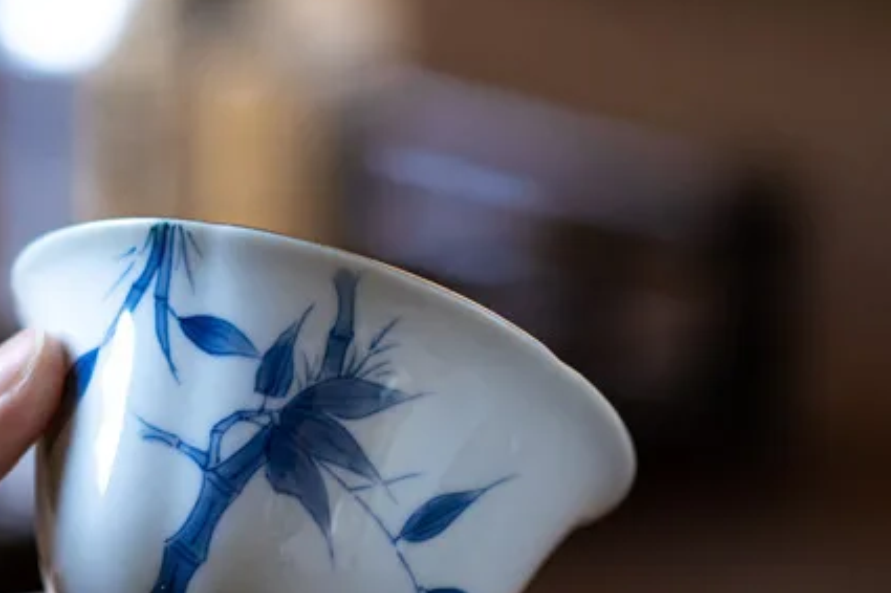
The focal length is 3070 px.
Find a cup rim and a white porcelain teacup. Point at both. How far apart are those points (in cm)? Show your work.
Cup rim: pixel (405, 279), depth: about 35.0 cm
White porcelain teacup: pixel (286, 493), depth: about 35.9 cm
Gap across the image: about 2.8 cm
Depth gap = 35.9 - 35.0 = 0.9 cm
Distance = sqrt(gap across the image^2 + depth gap^2) = sqrt(2.8^2 + 0.9^2) = 2.9 cm
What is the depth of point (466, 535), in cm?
36.6
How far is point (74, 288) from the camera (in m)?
0.38
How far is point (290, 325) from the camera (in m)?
0.35
